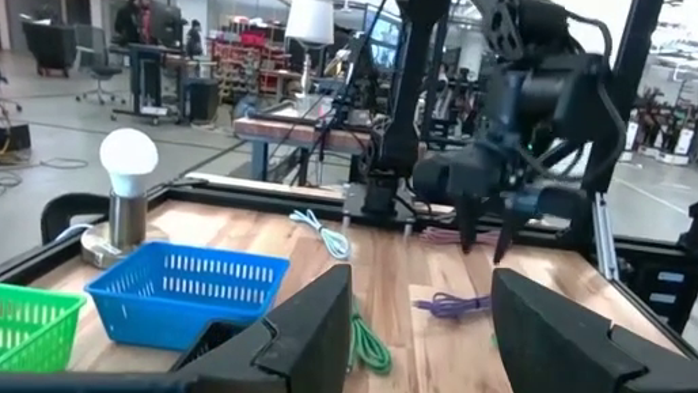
Distance from the jaw tips to the green basket near <10, 322> along the approach axis?
Something like 206 mm.
What's the gripper-frame vertical offset between the gripper's line and the green basket near <10, 322>?
It's 146 mm down.
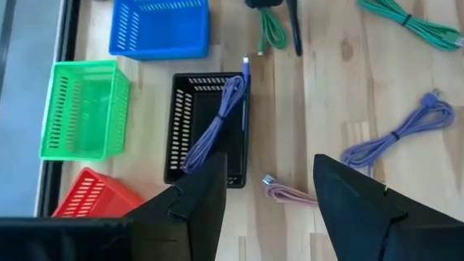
Distance from the jaw tips to the black basket near <198, 87> along the approach axis?
Something like 310 mm.
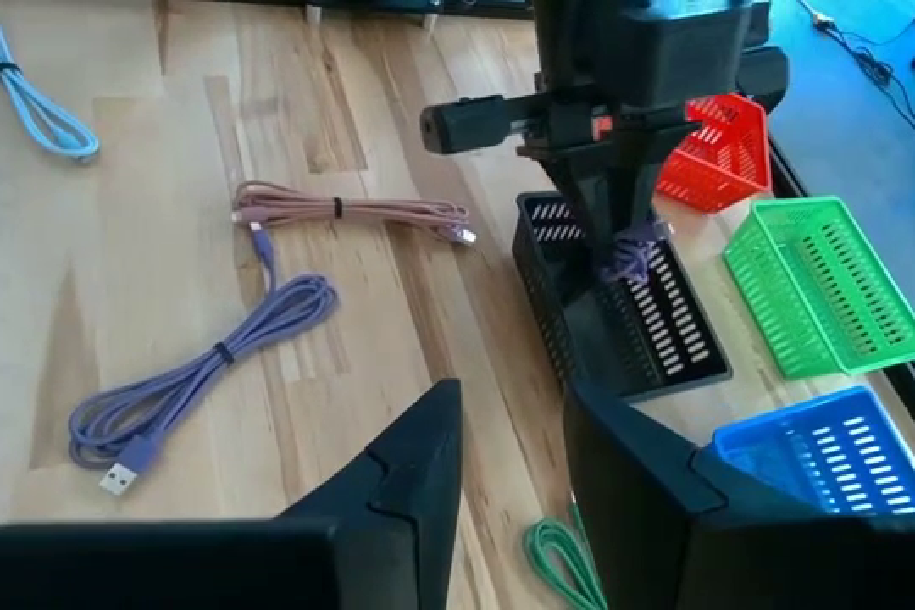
Distance from the jaw tips to the black basket near <629, 338> along the approach axis?
Something like 288 mm.
